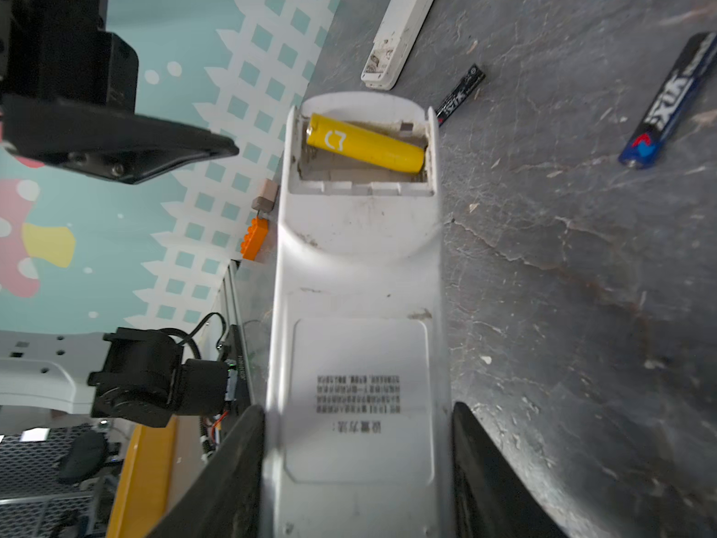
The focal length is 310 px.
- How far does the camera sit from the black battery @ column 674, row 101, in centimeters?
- around 10.5 centimeters
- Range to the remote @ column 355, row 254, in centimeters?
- around 9.9 centimeters
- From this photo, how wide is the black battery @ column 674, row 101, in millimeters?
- around 11 millimeters
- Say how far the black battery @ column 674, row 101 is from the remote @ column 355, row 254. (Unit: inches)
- around 4.7 inches
